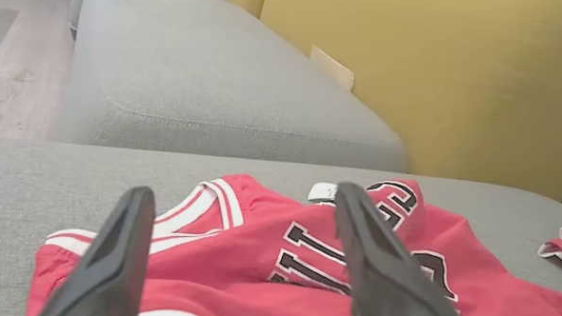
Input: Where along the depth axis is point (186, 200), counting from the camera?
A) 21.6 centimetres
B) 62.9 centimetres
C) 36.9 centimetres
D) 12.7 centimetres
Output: C)
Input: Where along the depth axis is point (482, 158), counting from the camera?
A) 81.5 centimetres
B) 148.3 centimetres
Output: A)
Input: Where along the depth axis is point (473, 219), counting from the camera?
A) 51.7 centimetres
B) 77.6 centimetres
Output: A)
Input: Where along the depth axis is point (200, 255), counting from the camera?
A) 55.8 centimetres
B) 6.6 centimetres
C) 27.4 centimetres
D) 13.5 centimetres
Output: C)
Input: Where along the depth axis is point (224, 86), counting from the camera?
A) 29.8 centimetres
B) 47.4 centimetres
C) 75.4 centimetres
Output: C)
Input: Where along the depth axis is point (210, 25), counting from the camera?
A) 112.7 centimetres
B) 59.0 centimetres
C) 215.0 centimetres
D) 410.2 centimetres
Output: A)
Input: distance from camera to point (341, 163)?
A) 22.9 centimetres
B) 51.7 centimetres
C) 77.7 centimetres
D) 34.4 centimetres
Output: C)
